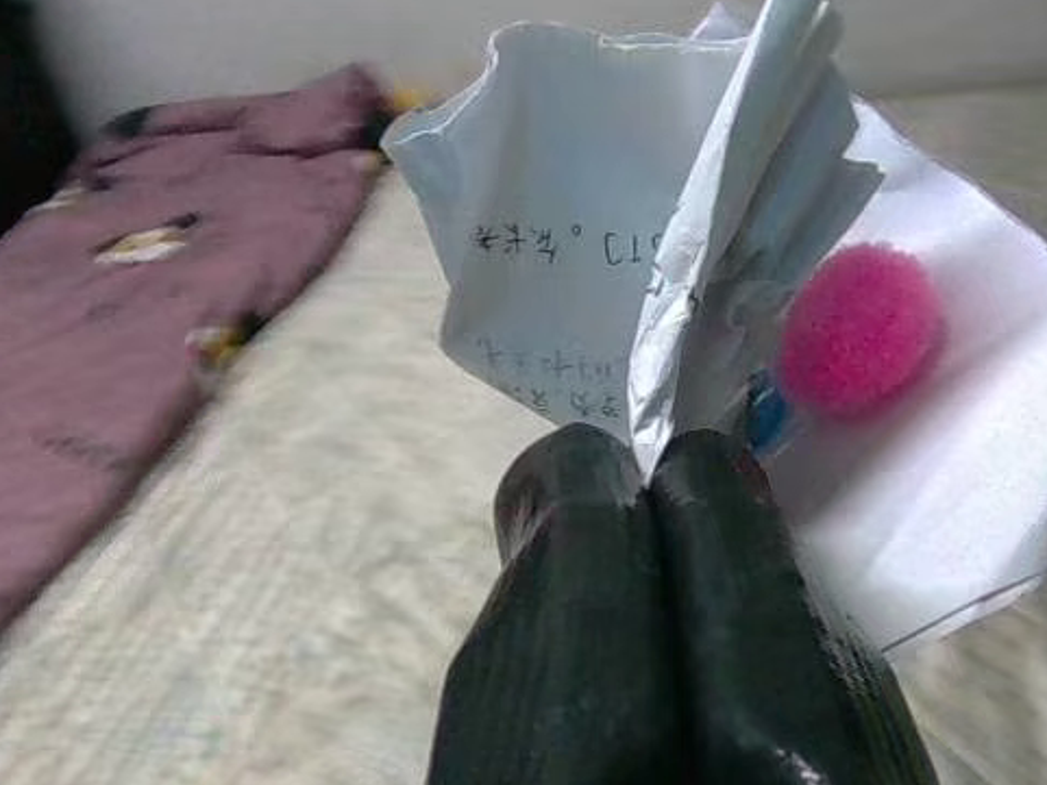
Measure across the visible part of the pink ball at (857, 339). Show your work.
Physical span ≈ 2.3 cm
Edges: (831, 413), (892, 246)
Span in the image = √((892 − 831)² + (413 − 246)²) = 178 px
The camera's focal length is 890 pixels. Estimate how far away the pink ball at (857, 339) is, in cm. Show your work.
Distance = focal length × physical span ÷ span in the image = 890 × 2.3 ÷ 178 = 11.5 cm
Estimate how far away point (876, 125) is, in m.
0.116
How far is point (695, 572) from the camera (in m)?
0.070
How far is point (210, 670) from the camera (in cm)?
53.2
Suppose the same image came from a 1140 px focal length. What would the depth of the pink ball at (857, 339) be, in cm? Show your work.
Distance = focal length × physical span ÷ span in the image = 1140 × 2.3 ÷ 178 = 14.7 cm
